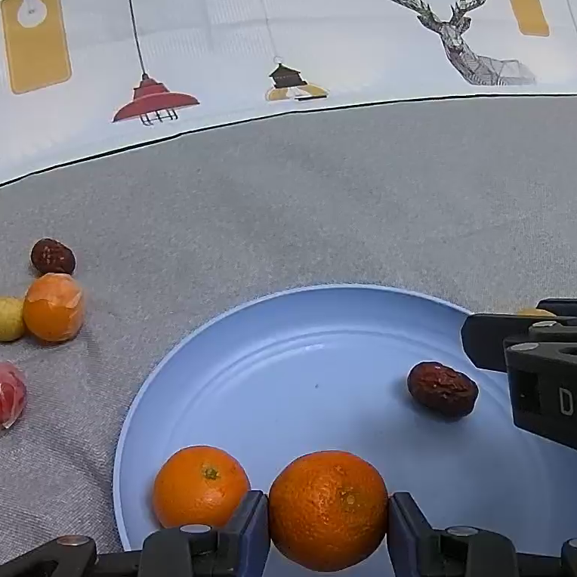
Query: To set a cup at the far left of the pair in the image, next to which object should it go, the orange tangerine at (x=328, y=510) or the red date at (x=441, y=390)?
Result: the orange tangerine
Query: If the photo is revealed on screen with a downward wipe, which of the orange tangerine at (x=328, y=510) or the dark date at (x=52, y=255) shows up first?
Result: the dark date
Query: From the camera's view, is it untrue that the orange tangerine at (x=328, y=510) is not to the left of the dark date at (x=52, y=255)?
Result: no
Query: After mirroring the image left-to-right, would the dark date at (x=52, y=255) sit to the right or left of the red date at (x=441, y=390)?
Result: right
Query: With equal real widths, which would appear wider in the image: the orange tangerine at (x=328, y=510) or the dark date at (x=52, y=255)?
Result: the orange tangerine
